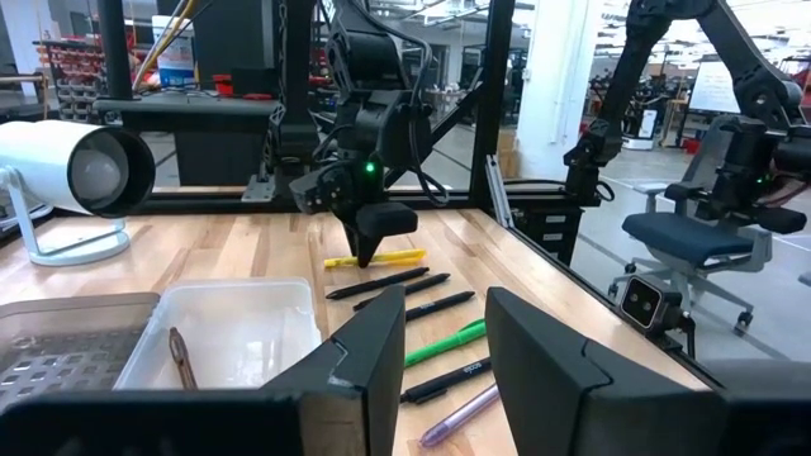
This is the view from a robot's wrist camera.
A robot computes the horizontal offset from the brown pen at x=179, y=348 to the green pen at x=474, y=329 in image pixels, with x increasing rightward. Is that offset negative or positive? Positive
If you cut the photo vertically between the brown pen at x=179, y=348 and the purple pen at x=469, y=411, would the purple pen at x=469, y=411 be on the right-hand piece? Yes
